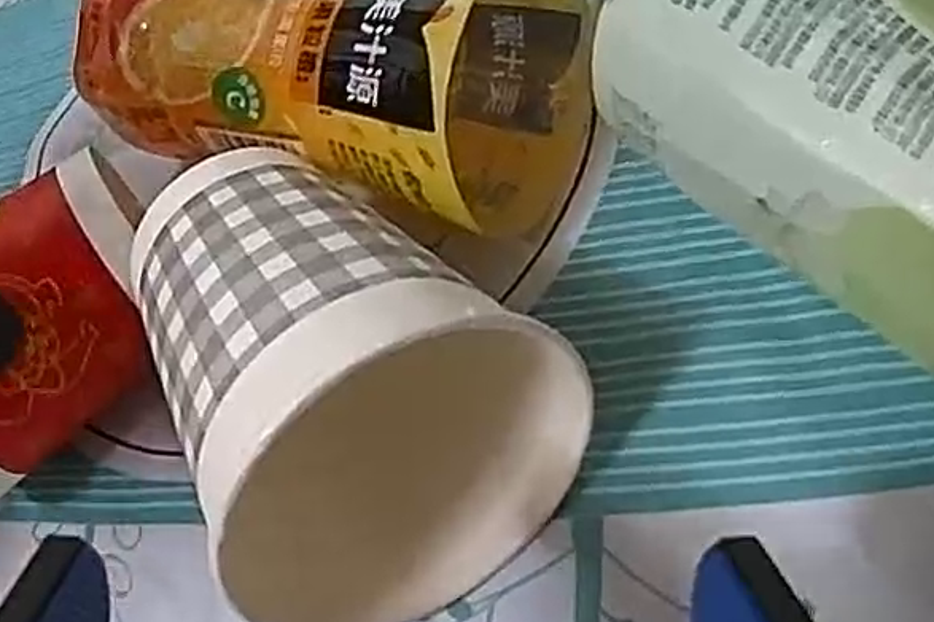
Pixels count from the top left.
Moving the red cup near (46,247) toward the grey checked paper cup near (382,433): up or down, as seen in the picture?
down
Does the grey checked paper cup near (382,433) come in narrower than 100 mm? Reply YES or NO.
YES.
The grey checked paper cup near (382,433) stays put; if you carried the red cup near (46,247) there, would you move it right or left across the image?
right
